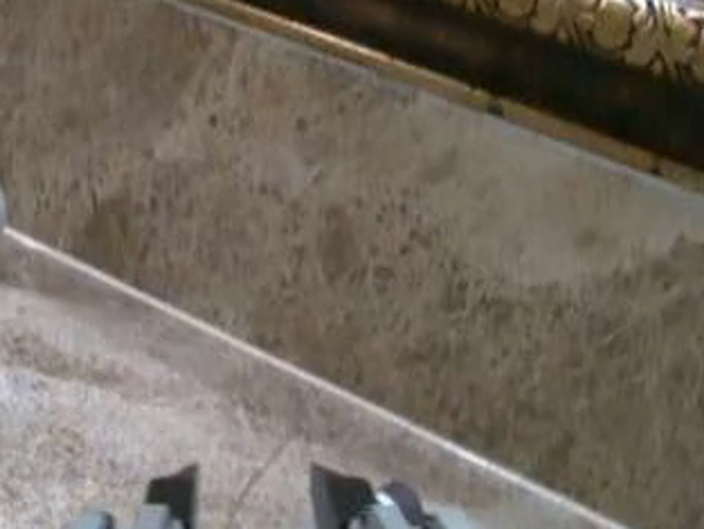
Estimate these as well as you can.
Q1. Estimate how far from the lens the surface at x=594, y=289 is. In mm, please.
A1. About 350mm

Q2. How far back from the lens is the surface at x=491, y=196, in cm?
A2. About 35.2cm

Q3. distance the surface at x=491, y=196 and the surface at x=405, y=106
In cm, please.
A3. About 5.0cm

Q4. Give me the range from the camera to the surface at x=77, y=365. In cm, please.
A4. About 31.6cm

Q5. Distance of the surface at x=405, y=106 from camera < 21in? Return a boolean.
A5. True

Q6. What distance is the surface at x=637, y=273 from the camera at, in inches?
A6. About 13.6in

